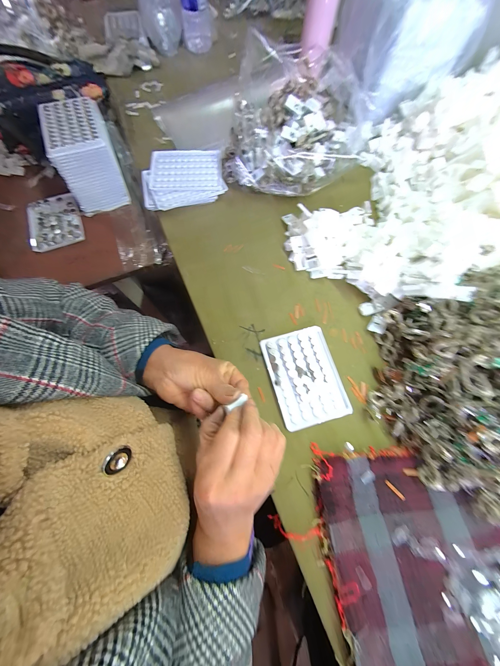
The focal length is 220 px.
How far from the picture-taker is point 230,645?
0.595ft

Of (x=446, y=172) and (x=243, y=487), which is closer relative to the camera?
(x=243, y=487)

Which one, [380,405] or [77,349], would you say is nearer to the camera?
[77,349]

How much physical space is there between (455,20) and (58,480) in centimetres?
79.7

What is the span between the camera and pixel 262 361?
323 mm

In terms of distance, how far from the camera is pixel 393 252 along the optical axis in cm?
31.6

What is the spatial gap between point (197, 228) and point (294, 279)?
0.195m

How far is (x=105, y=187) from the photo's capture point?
0.415 metres

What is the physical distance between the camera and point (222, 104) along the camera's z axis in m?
0.489

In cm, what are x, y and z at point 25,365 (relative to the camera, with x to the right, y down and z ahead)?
(-17.0, 2.5, 16.5)

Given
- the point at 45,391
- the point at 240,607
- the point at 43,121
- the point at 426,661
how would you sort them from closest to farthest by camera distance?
1. the point at 45,391
2. the point at 240,607
3. the point at 426,661
4. the point at 43,121

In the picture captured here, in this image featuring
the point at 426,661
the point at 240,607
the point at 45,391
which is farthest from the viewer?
the point at 426,661

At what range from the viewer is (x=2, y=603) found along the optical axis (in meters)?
0.108

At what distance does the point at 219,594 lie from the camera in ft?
0.614

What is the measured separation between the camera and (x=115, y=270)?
42.2 cm

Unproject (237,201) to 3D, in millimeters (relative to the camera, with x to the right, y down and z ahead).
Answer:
(-23, -249, 413)

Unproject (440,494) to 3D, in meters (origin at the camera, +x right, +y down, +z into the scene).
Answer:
(0.228, 0.194, 0.261)

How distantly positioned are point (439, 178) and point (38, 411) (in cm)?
63.0

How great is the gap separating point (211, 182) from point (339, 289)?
0.990ft

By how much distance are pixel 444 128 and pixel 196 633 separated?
2.429 feet

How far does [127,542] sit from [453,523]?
346 mm

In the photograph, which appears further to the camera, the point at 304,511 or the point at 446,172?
the point at 446,172

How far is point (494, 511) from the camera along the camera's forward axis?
9.44 inches
